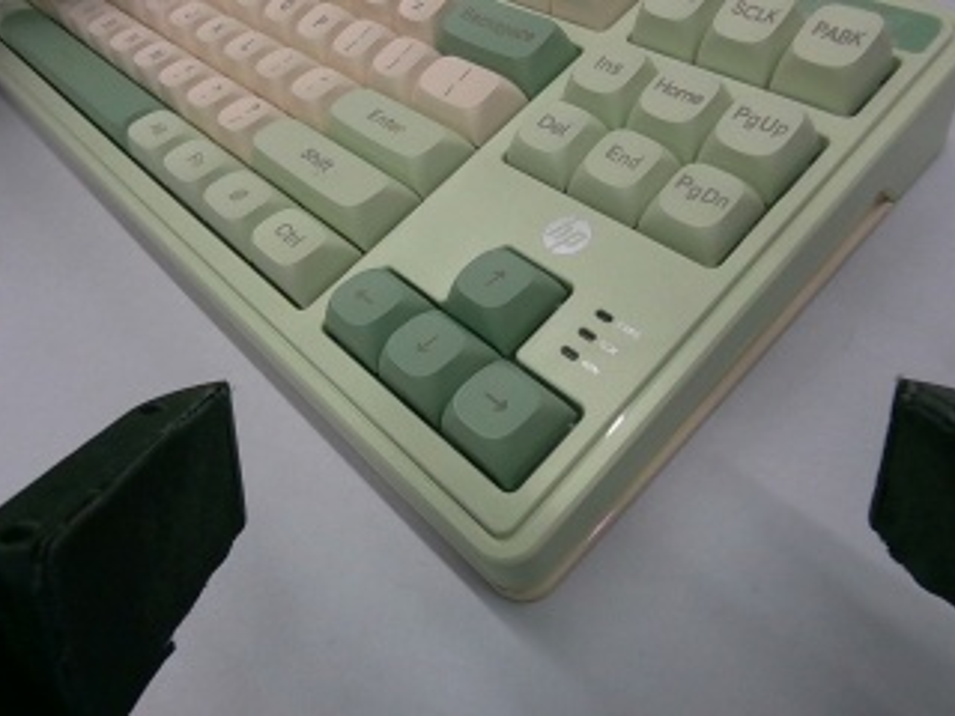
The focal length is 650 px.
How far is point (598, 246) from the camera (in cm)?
13.0
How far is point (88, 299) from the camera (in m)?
0.189
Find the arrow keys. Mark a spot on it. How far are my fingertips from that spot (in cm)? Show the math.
Where the fingertips would meet: at (545, 395), depth ≈ 11.2 cm
Arrow keys: at (452, 350), depth ≈ 11.8 cm
Ahead = object depth − fingertip depth = 11.8 − 11.2 = 0.6 cm
Right of the fingertips ≈ -1.6 cm
Down from the fingertips ≈ -0.8 cm
Total distance = √(ahead² + right² + down²) = √(0.6² + (-1.6)² + (-0.8)²) = 1.9 cm
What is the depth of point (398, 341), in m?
0.122
